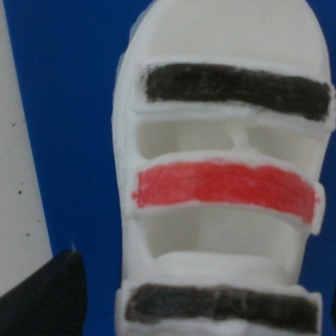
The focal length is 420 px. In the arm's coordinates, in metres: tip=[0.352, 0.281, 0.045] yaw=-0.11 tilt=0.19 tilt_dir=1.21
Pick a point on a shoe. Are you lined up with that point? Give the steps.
Shoe: at (227, 186)
Going straight down, the gripper lands at: (207, 258)
Gap right in the picture ≈ -0.001 m
Gap up in the picture ≈ 0.032 m
Picture right, in the arm's axes = (cos(yaw), sin(yaw)) = (cos(-0.11), sin(-0.11)) = (0.994, -0.110)
Picture up, in the arm's axes = (-sin(yaw), cos(yaw)) = (0.110, 0.994)
Move = gap right · picture right + gap up · picture up = -0.001 · (0.994, -0.110) + 0.032 · (0.110, 0.994) = (0.003, 0.032) m
Goal = tip + move = (0.352, 0.281) + (0.003, 0.032) = (0.355, 0.313) m
Length of the move = √(0.003² + 0.032²) = 0.032 m
Lined up (within 0.02 m)? 0.032 ≥ 0.02, so no
